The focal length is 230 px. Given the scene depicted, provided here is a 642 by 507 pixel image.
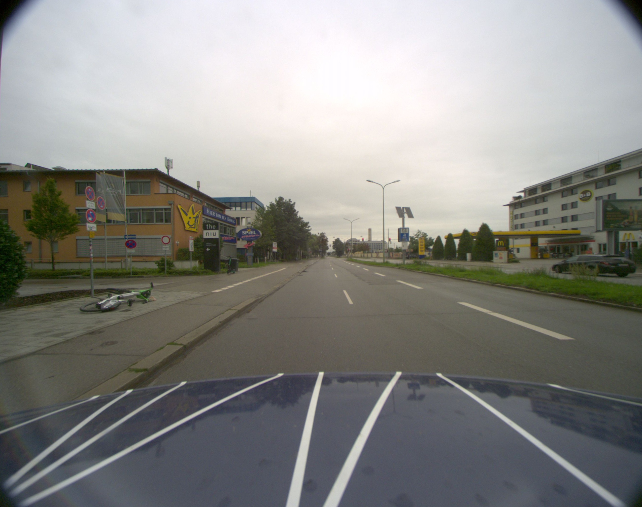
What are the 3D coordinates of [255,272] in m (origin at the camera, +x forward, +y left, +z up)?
(19.22, 5.50, -1.63)

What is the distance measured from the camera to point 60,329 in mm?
4722

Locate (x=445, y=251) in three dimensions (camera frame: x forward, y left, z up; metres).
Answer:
(47.53, -25.85, 0.31)

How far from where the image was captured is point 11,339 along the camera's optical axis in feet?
13.6

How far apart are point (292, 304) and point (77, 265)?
24.6 metres

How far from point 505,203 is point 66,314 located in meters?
83.8

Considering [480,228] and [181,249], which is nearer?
[181,249]

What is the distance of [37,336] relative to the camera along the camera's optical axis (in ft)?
14.1

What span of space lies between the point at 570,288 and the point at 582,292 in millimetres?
560

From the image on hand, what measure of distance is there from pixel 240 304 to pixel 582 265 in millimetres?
12255

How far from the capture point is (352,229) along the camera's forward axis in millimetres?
58372

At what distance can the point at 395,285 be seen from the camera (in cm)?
1165

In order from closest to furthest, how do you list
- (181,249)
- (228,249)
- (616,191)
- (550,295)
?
(550,295), (181,249), (228,249), (616,191)

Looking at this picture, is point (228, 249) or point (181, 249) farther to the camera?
point (228, 249)

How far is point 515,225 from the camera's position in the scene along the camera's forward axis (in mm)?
62159

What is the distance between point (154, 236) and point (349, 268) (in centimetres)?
2084

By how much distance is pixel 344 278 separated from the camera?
15.8 metres

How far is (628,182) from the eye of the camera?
38997 millimetres

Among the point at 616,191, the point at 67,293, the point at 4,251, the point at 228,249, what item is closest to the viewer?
the point at 4,251

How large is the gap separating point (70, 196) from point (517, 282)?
37.9m

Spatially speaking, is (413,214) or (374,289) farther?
(413,214)

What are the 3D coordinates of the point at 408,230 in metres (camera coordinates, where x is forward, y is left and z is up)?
(23.94, -9.14, 2.37)

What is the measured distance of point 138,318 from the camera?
18.4ft
